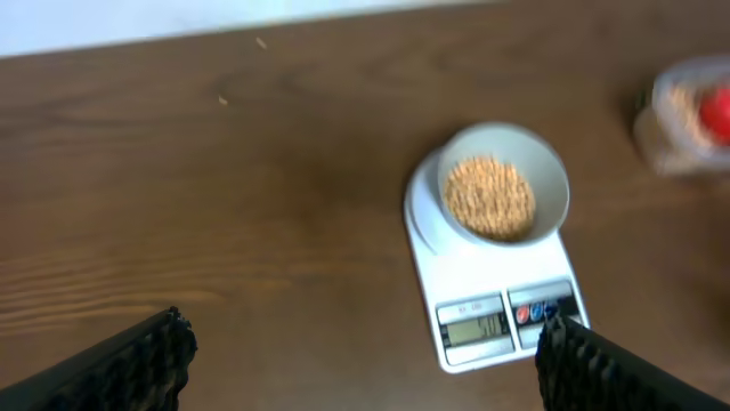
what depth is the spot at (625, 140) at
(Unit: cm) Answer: 45.5 cm
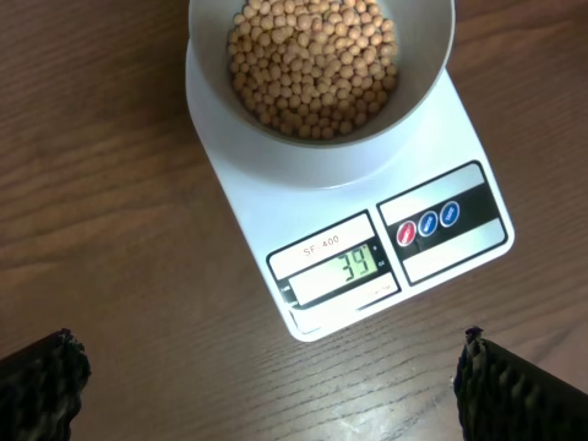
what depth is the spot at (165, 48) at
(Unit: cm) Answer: 25.9 cm
